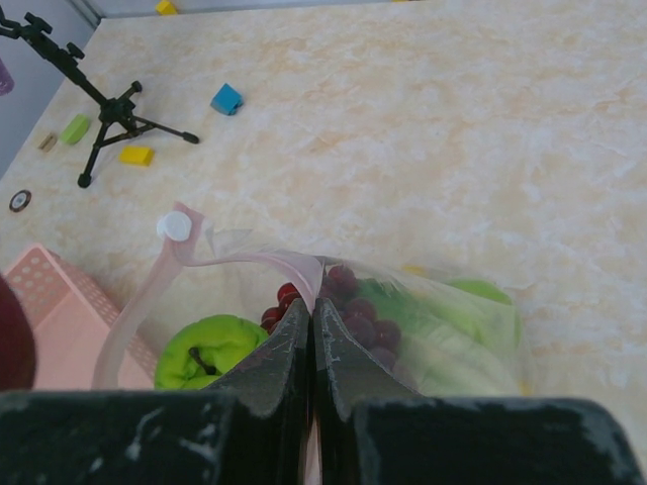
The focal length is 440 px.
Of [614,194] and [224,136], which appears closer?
[614,194]

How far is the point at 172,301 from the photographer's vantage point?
520 mm

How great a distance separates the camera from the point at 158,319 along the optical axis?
0.52 meters

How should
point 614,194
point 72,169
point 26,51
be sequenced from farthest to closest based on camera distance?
point 26,51
point 72,169
point 614,194

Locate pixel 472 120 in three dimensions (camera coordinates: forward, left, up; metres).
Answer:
(0.501, -0.171, 0.140)

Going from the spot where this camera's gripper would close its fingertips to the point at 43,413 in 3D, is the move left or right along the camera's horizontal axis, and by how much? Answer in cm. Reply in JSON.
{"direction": "left", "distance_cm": 1.7}

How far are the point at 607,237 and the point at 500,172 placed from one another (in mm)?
120

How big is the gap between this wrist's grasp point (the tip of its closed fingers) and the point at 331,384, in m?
0.07

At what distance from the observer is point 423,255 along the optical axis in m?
0.45

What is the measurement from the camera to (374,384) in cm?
7.8

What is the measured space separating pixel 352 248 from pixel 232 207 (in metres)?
0.17

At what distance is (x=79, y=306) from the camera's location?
55.6 centimetres

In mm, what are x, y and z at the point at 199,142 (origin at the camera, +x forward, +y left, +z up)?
(621, 176, 141)

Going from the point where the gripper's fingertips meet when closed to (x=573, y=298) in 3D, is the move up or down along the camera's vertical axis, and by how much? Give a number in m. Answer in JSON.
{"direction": "down", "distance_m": 0.029}

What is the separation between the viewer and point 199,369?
0.22 m

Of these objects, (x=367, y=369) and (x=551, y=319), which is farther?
(x=551, y=319)

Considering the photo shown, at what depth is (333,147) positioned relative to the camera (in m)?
0.55

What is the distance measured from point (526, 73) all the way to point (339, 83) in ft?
0.76

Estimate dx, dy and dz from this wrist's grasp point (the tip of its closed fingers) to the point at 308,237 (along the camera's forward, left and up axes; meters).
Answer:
(0.351, 0.013, 0.027)

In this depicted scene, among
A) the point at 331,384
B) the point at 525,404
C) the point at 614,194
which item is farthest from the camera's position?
the point at 614,194

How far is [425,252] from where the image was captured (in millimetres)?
451

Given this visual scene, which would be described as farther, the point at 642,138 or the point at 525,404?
the point at 642,138

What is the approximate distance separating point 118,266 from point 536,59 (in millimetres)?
577

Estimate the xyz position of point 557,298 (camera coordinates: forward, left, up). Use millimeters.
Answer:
(394, -213, -51)

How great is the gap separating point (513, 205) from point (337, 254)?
0.620ft

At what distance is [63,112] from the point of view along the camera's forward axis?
0.75 meters

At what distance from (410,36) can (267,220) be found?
0.32 meters
